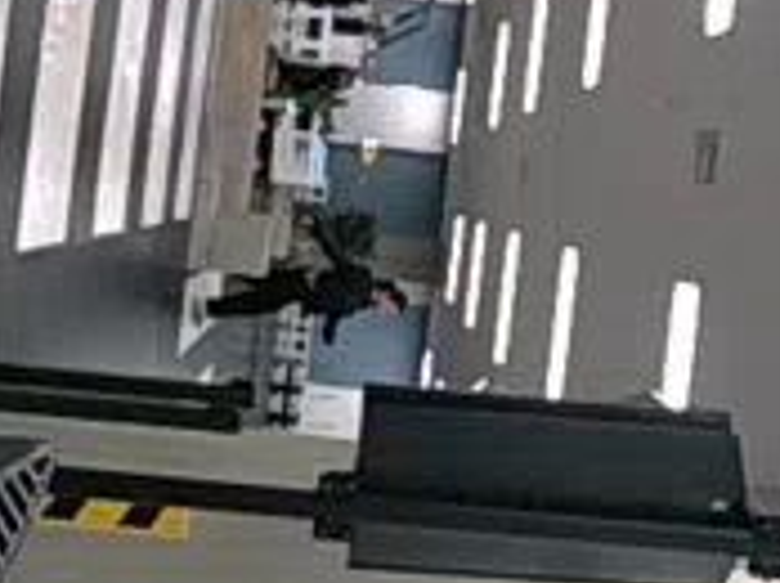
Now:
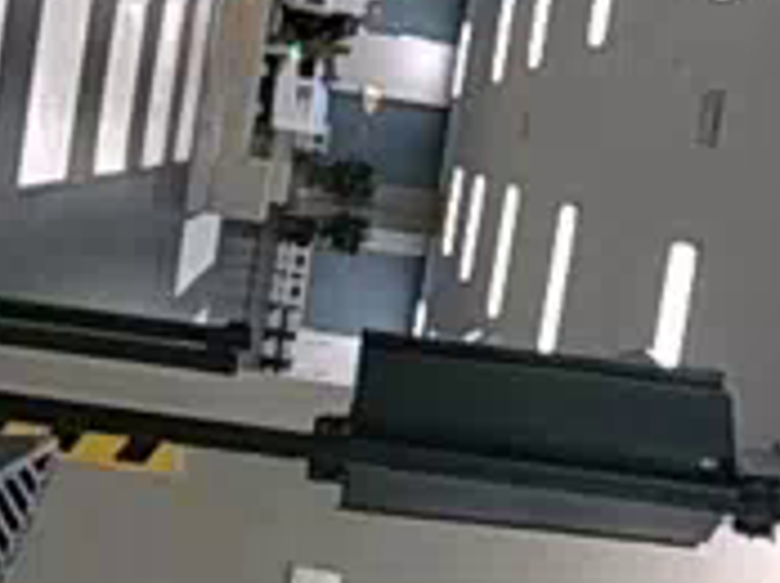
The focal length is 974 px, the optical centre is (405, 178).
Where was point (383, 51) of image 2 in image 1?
[379, 101]
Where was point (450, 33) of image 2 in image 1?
[445, 81]
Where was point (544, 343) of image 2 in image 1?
[551, 389]
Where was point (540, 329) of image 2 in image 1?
[547, 376]
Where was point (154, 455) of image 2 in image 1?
[159, 519]
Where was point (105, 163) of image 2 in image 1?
[104, 224]
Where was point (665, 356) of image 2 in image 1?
[673, 398]
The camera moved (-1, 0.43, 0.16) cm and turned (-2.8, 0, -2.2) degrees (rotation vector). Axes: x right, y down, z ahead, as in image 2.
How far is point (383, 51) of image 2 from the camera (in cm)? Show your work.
In image 1: (379, 101)
Lens distortion: small
Without the rotation = (379, 101) rotated by (2.8, 0, 2.2) degrees = (383, 52)
Shift in y = 52 − 51 = 1 px, too small to triangulate
Estimated depth ≈ 1119.0 cm
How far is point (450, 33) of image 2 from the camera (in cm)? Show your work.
In image 1: (445, 81)
Lens distortion: small
Without the rotation = (445, 81) rotated by (2.8, 0, 2.2) degrees = (450, 34)
Shift in y = 34 − 33 = 1 px, too small to triangulate
Estimated depth ≈ 1124.7 cm
